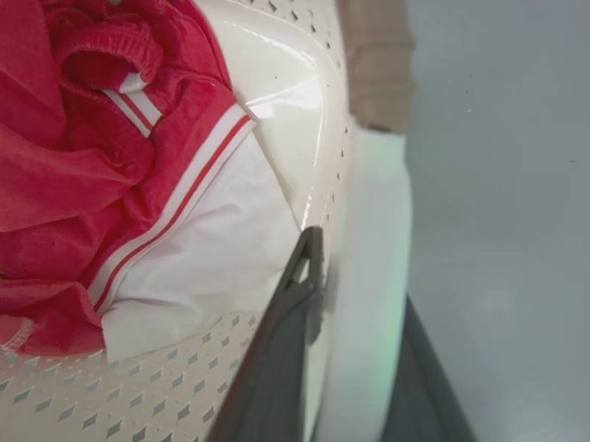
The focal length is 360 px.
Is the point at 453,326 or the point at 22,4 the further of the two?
the point at 453,326

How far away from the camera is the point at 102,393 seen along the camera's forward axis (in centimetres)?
20.2

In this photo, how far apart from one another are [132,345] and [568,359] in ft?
0.961

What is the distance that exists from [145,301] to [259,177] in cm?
10.3

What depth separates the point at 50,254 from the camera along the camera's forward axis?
219mm

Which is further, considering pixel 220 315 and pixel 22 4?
pixel 220 315

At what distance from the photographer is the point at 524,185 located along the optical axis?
214mm

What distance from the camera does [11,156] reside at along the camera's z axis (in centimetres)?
18.5

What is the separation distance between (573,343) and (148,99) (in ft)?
1.067

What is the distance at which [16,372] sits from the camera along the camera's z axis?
0.668 feet

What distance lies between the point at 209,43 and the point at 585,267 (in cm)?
27.9

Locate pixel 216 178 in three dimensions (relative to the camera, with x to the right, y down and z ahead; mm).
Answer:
(-47, -26, 224)

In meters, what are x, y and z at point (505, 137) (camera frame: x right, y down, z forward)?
(0.129, -0.051, 0.209)

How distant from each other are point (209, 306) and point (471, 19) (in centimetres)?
23.6

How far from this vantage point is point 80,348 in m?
0.221

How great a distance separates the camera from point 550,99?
0.197 metres

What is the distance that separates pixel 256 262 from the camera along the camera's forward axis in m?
0.236

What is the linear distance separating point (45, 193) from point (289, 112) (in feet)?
0.460

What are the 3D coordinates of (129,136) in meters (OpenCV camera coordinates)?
(-0.097, -0.050, 0.221)

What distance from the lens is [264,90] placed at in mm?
224
